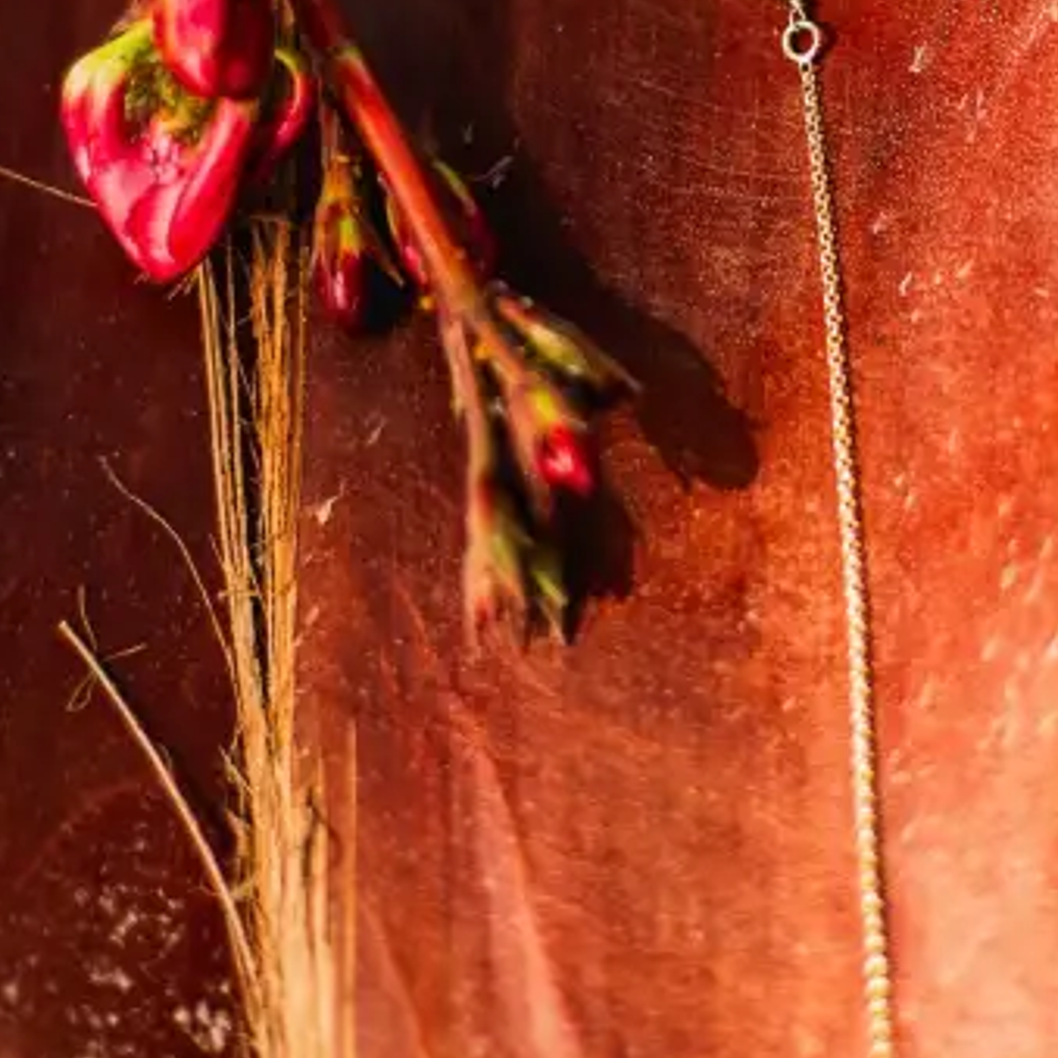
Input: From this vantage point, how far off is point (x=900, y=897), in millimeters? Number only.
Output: 340
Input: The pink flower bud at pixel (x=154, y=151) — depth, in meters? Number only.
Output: 0.355
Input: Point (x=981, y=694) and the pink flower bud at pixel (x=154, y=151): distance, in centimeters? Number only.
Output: 9.3
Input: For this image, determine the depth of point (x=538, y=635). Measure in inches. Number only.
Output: 13.8
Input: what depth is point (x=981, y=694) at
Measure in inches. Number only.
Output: 13.5
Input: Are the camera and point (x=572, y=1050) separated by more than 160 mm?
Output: Yes.
